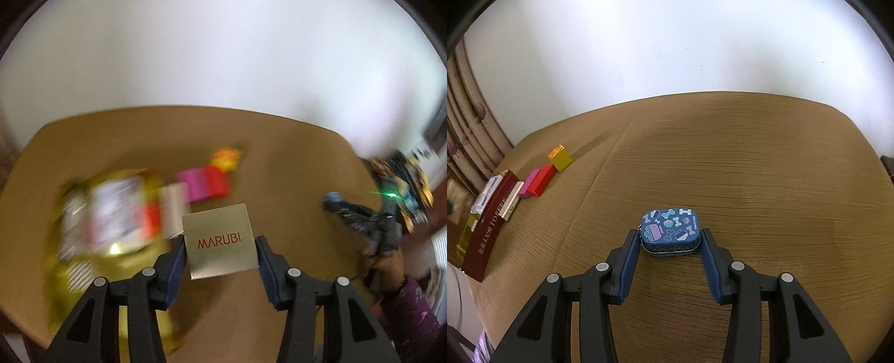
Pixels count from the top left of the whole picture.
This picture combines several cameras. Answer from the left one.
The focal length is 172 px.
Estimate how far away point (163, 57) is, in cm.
32.7
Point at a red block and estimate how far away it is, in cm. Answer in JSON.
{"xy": [218, 182], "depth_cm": 29.0}
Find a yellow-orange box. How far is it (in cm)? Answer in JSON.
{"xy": [226, 159], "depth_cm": 30.7}
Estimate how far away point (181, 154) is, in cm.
33.4
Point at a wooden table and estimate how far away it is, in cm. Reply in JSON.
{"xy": [280, 167], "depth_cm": 36.1}
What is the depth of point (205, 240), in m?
0.106
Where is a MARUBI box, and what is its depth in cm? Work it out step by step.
Location: (221, 241)
Endpoints: (186, 249), (253, 235)
Size in the image = sqrt((253 - 186)**2 + (249 - 235)**2) = 68 px
True size ~ 4.4 cm
Depth = focal length * true size / size in the image = 172 * 4.4 / 68 = 11.1 cm
